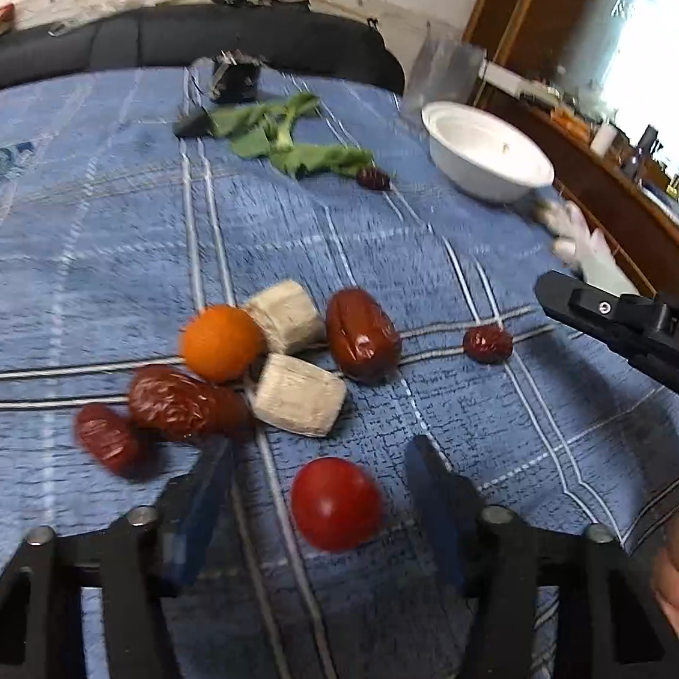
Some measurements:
<question>From the camera's perspective, is 'to the left of the small orange fruit at (222, 341)' a wrong description of where the dark date at (362, 338) is?
[A] yes
[B] no</question>
<answer>A</answer>
<question>Which direction, left or right, in the image should the small orange fruit at (222, 341) be carried to place it onto the dark date at (362, 338)?
[A] left
[B] right</question>
<answer>B</answer>
<question>Which is safer from a crop that removes the bottom part of the photo, the red fruit at (336, 501) or the small orange fruit at (222, 341)?
[A] the red fruit
[B] the small orange fruit</question>
<answer>B</answer>
